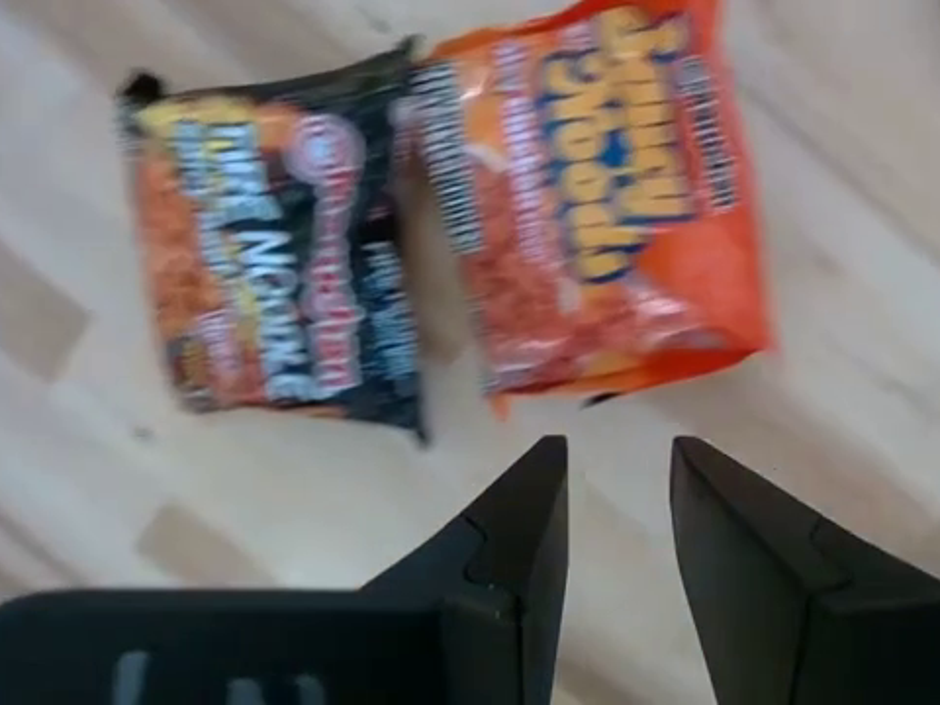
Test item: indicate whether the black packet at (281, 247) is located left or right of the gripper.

That's left.

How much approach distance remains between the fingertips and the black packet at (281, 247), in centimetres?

About 12.9 cm.

